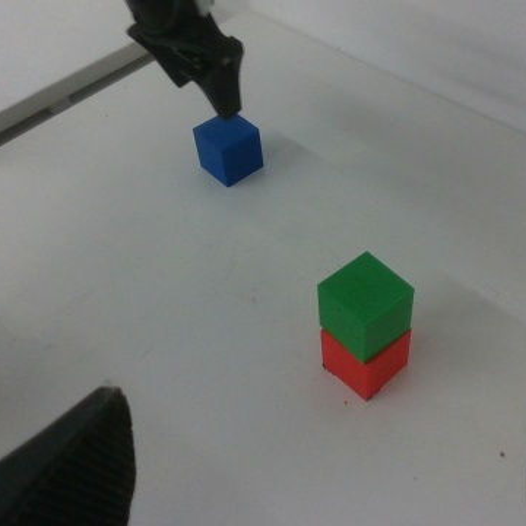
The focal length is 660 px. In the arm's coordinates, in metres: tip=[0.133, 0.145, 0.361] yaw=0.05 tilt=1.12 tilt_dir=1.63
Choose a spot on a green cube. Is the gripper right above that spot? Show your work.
Green cube: at (366, 304)
Where the gripper would land: below the image
Gap right in the image ≈ 0.033 m
Gap up in the image ≈ 0.240 m
Image right, in the arm's axes = (cos(yaw), sin(yaw)) = (cos(0.05), sin(0.05)) = (0.999, 0.050)
Image up, in the arm's axes = (-sin(yaw), cos(yaw)) = (-0.050, 0.999)
Move = gap right × image right + gap up × image up = 0.033 × (0.999, 0.050) + 0.240 × (-0.050, 0.999) = (0.021, 0.241) m
Target = tip + move = (0.133, 0.145) + (0.021, 0.241) = (0.154, 0.386) m
Distance to move = √(0.021² + 0.241²) = 0.242 m
Lined up (within 0.02 m)? 0.242 ≥ 0.02, so no
